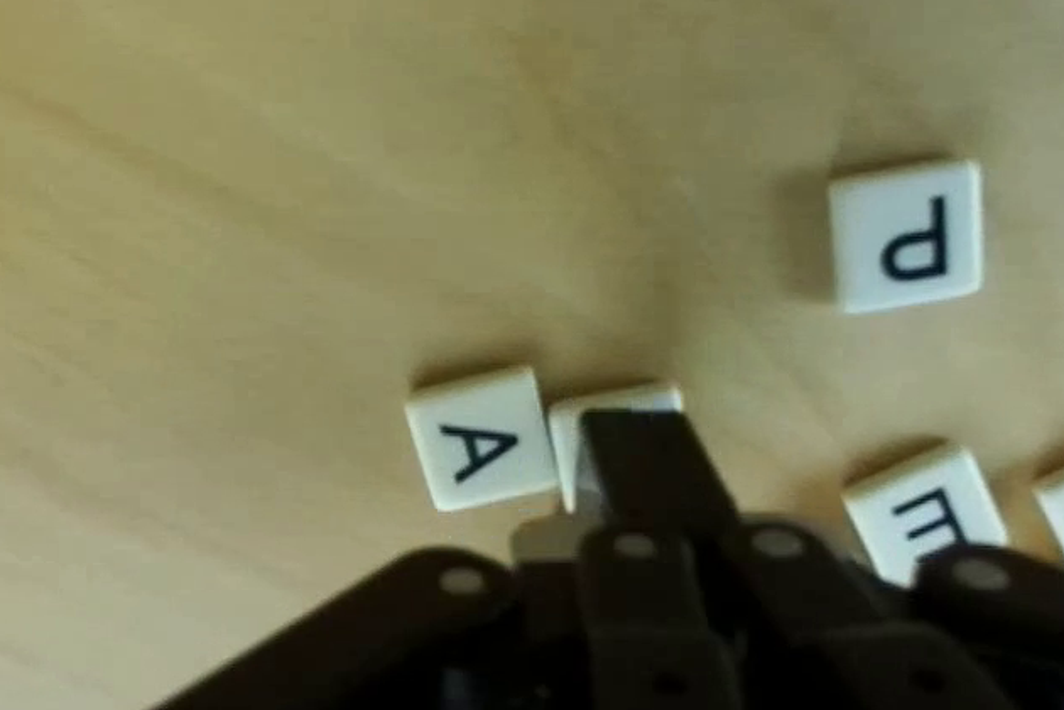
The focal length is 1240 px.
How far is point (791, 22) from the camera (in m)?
0.16
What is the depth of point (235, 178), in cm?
16.7
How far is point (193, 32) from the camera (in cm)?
16.0
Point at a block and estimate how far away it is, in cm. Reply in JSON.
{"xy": [902, 208], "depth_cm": 16.2}
